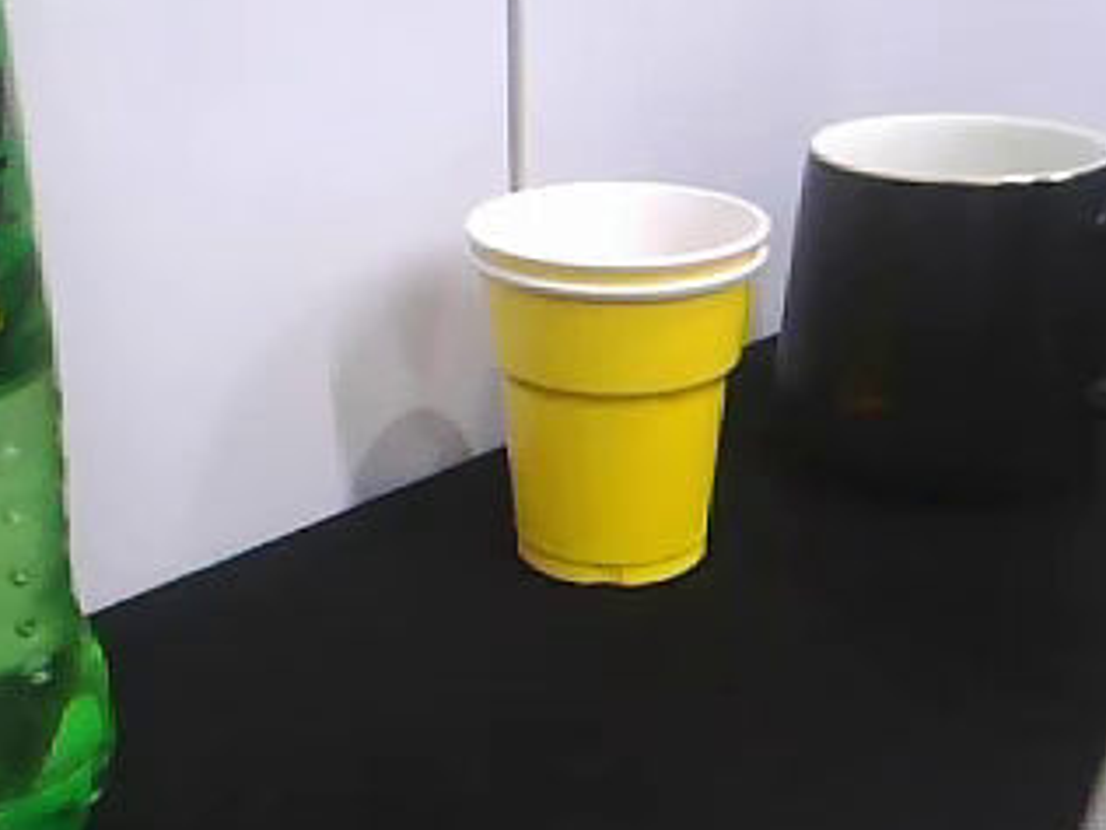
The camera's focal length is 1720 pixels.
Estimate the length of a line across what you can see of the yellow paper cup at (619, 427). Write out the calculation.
Physical size ≈ 10.4 cm
Edges: (619, 183), (619, 583)
Apparent size = 583 - 183 = 400 px
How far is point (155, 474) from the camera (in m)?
0.41
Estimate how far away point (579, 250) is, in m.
0.43
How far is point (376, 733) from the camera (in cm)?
35.7
